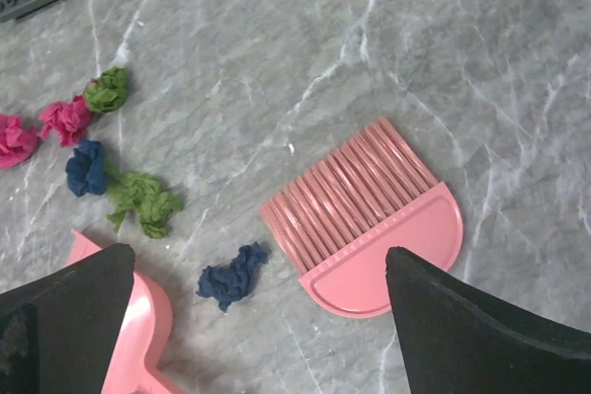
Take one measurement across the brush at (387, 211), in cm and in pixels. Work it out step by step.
Actual size ≈ 11.7 cm
Edge pixels: (301, 275), (436, 177)
Apparent size = √((436 - 301)² + (275 - 177)²) = 167 px
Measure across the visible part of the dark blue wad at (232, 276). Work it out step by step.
Actual size ≈ 5.7 cm
Edge pixels: (204, 297), (267, 251)
Apparent size = √((267 - 204)² + (297 - 251)²) = 78 px
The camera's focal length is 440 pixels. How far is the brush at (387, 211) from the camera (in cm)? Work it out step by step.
Depth = focal length · actual size / apparent size = 440 · 11.7 / 167 = 30.8 cm
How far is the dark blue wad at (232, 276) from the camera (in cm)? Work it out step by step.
Depth = focal length · actual size / apparent size = 440 · 5.7 / 78 = 32.2 cm
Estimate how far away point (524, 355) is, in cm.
6.5
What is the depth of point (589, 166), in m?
0.277
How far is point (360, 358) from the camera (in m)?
0.307
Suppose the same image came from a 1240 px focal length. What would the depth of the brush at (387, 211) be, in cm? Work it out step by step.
Depth = focal length · actual size / apparent size = 1240 · 11.7 / 167 = 86.9 cm
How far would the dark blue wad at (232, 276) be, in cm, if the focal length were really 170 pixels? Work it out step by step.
Depth = focal length · actual size / apparent size = 170 · 5.7 / 78 = 12.4 cm
